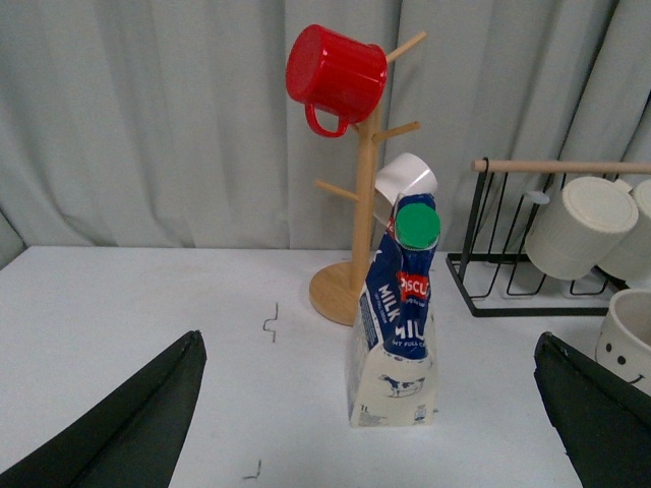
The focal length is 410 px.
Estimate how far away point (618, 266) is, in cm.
46.8
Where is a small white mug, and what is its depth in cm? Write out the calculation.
Location: (408, 175)
Edges: (374, 202), (427, 166)
Size in pixels = √((427 - 374)² + (202 - 166)²) = 64 px
Actual size ≈ 7.3 cm
Distance from the camera = focal length · actual size / size in pixels = 410 · 7.3 / 64 = 46.8 cm
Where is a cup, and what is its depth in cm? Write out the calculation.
Location: (336, 73)
Edges: (315, 132), (348, 38)
Size in pixels = √((348 - 315)² + (132 - 38)²) = 100 px
Actual size ≈ 8.4 cm
Distance from the camera = focal length · actual size / size in pixels = 410 · 8.4 / 100 = 34.4 cm
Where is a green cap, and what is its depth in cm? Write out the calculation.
Location: (417, 219)
Edges: (396, 225), (439, 225)
Size in pixels = 439 - 396 = 43 px
Actual size ≈ 2.8 cm
Distance from the camera = focal length · actual size / size in pixels = 410 · 2.8 / 43 = 26.7 cm
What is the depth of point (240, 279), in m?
0.56
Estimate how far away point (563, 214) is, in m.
0.42
